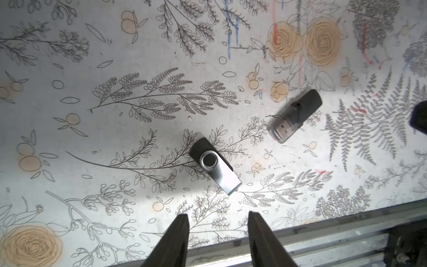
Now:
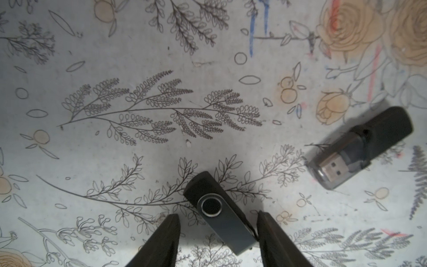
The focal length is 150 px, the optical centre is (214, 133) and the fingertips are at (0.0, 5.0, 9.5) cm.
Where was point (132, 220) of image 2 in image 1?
[148, 182]
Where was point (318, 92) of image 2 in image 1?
[270, 81]
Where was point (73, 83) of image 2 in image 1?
[102, 76]
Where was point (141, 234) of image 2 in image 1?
[155, 193]
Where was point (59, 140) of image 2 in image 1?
[88, 121]
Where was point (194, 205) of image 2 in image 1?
[197, 161]
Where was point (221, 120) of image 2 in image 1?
[212, 101]
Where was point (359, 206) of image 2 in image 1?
[301, 155]
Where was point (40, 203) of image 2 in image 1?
[68, 175]
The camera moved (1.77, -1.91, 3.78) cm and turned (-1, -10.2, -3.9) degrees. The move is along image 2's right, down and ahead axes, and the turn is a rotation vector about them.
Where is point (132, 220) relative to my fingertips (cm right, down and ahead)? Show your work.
In image 1: (148, 182)
Lens distortion: small
With the camera's turn undone = (148, 182) rotated by (1, 10.2, 3.9) degrees = (175, 173)
Disparity in y = 173 - 220 = -47 px
Pixels from centre = 173 - 133 = 40 px
Depth = (focal length * move down - pixels from centre * move ahead) / disparity = (150 * (-1.91) - 40 * 3.78) / (-47) = (-286.5 - 151.2) / (-47) = -437.7 / (-47) = 9.3 cm
Right of the camera ≈ -5.1 cm
Down from the camera ≈ 5.1 cm
From the fingertips = (right, down, depth) - fingertips = (-5.1, 5.1, 9.3) - (0.0, 5.0, 9.5) = (-5.1, 0.1, -0.2) cm
Between the fingers? no
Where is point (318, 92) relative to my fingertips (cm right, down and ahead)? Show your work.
In image 1: (270, 81)
Lens distortion: small, but non-square pixels can throw off triangulation
Depth ≈ 8.1 cm
Right of the camera = (x - centre x) * depth / focal length = (318 - 214) * 8.1 / 150 = 5.6 cm
Down from the camera = (y - centre y) * depth / focal length = (92 - 133) * 8.1 / 150 = -2.2 cm
From the fingertips = (right, down, depth) - fingertips = (5.6, -2.2, 8.1) - (0.0, 5.0, 9.5) = (5.6, -7.2, -1.4) cm
Between the fingers? no
